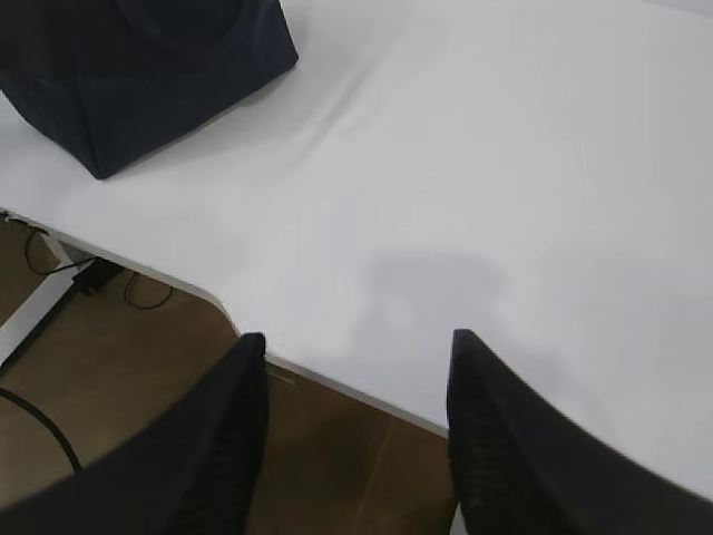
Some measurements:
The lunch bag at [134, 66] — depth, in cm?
39.1 centimetres
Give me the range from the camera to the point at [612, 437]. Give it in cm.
33.2 centimetres
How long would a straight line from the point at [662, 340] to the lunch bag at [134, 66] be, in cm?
41.1 centimetres
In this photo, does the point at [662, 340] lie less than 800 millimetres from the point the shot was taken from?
yes
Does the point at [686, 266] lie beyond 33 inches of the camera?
no
